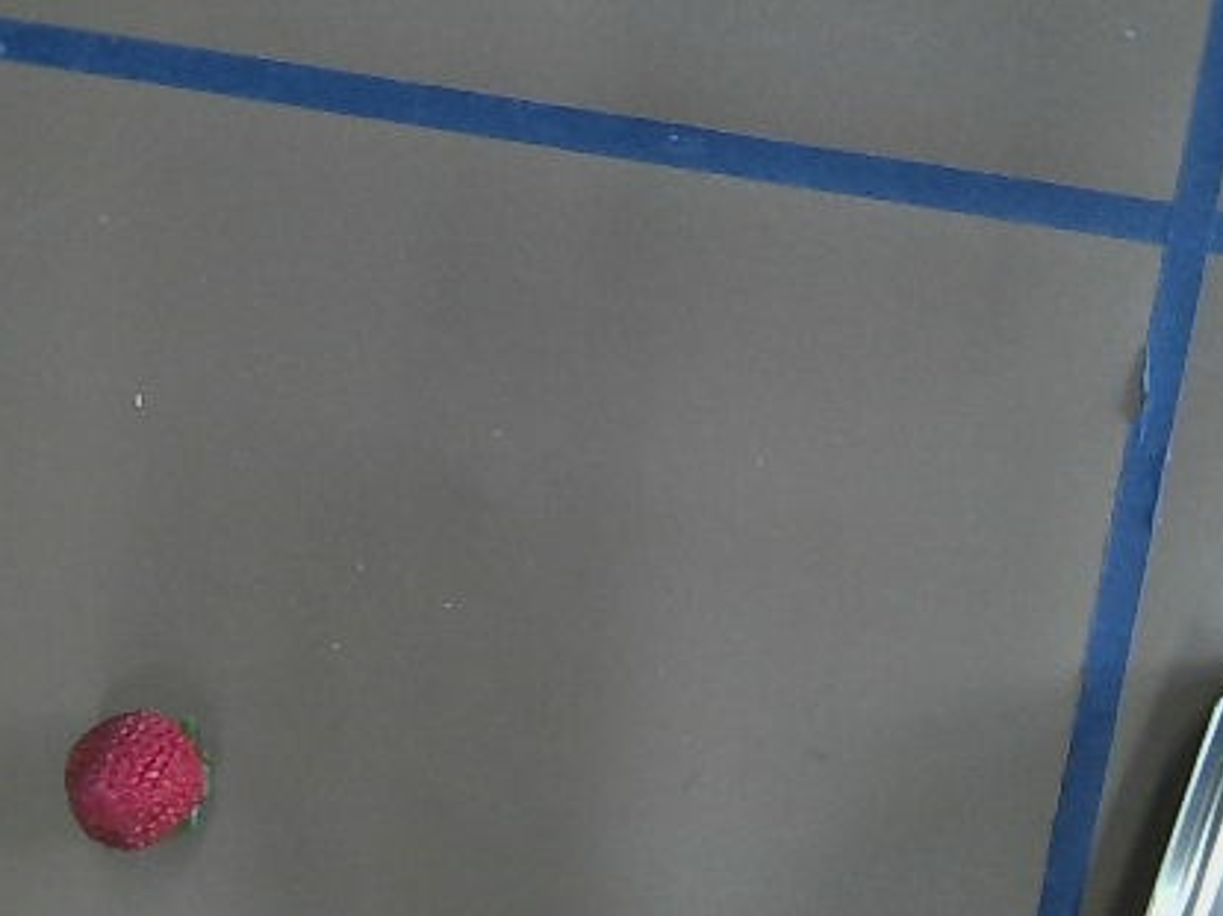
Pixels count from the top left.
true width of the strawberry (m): 0.031
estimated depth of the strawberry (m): 0.311
